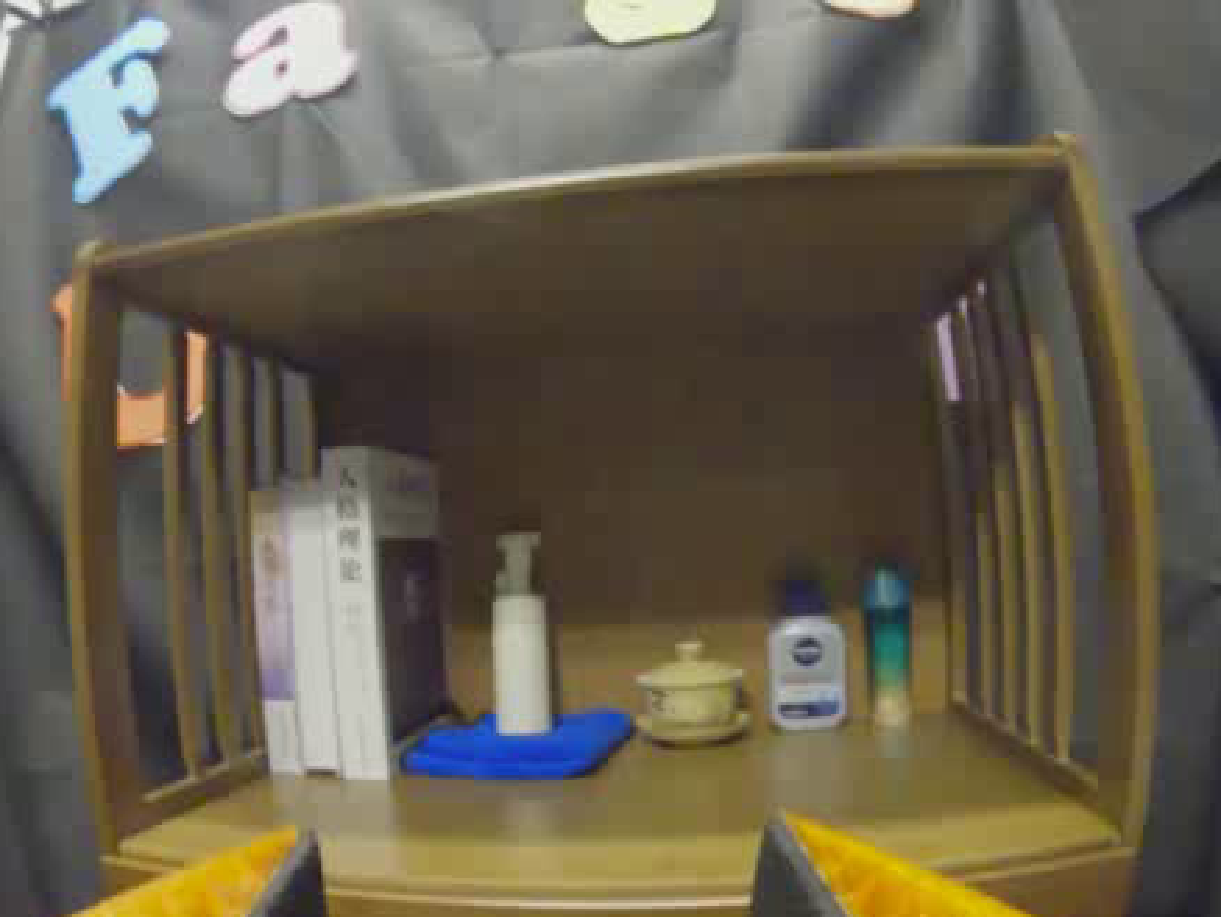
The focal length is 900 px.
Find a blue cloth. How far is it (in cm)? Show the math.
Position in the image: (464, 751)
Edge pixels: (404, 755), (621, 742)
Span in the image = sqrt((621 - 404)**2 + (755 - 742)**2) = 217 px
True span ~ 15.6 cm
Depth = focal length * true span / span in the image = 900 * 15.6 / 217 = 64.7 cm
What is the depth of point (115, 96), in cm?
120.3
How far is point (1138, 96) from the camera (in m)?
0.841
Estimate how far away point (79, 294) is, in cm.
47.2
